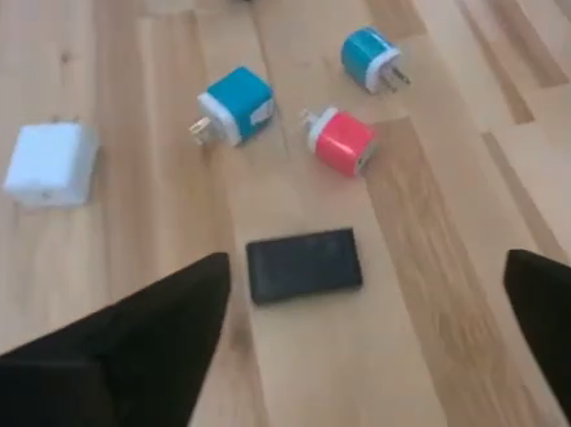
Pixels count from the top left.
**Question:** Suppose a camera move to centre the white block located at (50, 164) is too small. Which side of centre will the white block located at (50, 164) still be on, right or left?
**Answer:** Left.

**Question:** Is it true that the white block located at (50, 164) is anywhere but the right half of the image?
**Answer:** Yes.

